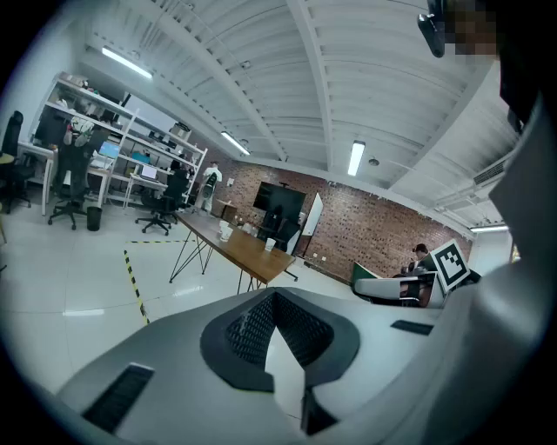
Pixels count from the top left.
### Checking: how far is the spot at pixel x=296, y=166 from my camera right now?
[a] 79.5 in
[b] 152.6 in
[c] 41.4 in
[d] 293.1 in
b

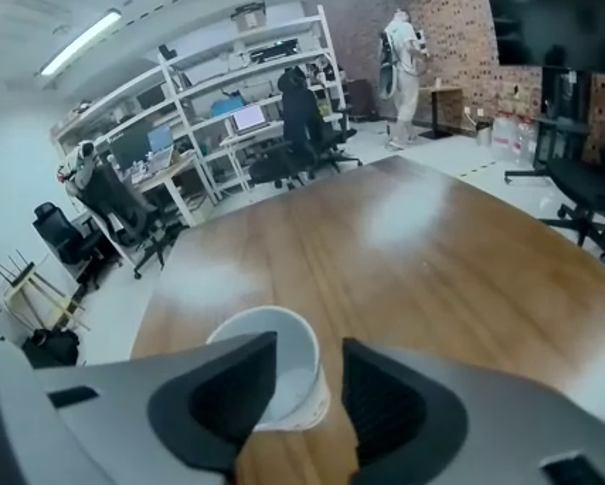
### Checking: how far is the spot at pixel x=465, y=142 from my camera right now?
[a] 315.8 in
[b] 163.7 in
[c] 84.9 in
c

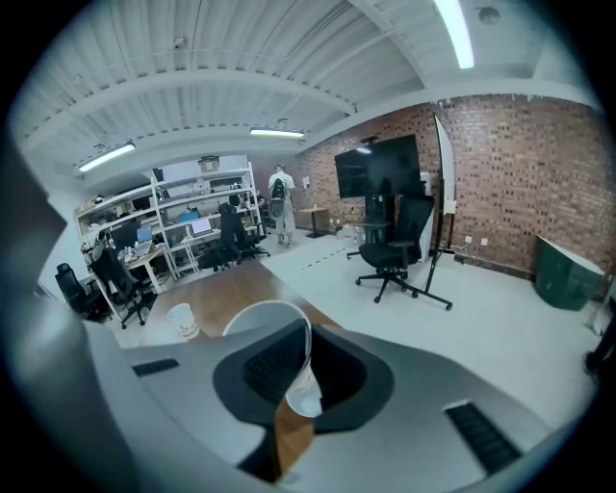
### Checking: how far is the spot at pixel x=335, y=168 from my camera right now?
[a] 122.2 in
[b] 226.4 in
a

